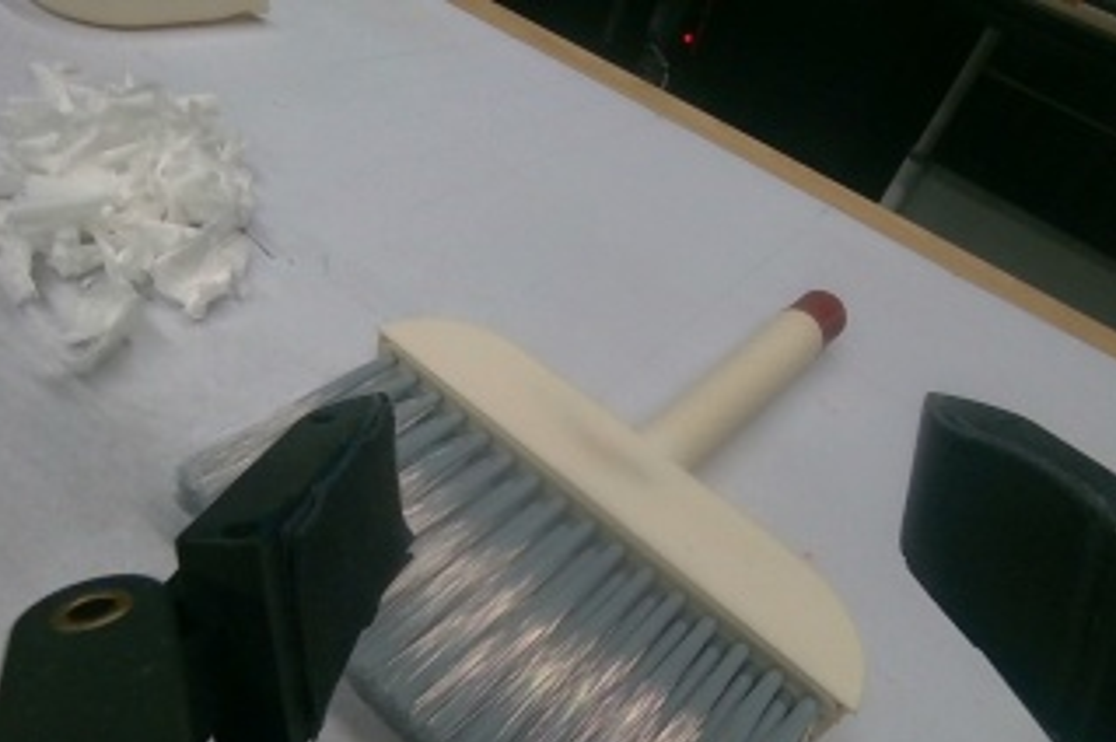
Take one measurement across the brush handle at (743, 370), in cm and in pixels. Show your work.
True span ≈ 2.3 cm
Edges: (728, 353), (769, 401)
Apparent span = √((769 − 728)² + (401 − 353)²) = 63 px
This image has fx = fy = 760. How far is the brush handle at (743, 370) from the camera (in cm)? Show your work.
Distance from the camera = focal length × true span / apparent span = 760 × 2.3 / 63 = 27.7 cm
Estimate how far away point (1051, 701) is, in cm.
7.5
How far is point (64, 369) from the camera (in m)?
0.205
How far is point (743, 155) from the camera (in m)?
0.507
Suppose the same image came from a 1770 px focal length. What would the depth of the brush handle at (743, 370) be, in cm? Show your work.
Distance from the camera = focal length × true span / apparent span = 1770 × 2.3 / 63 = 64.6 cm
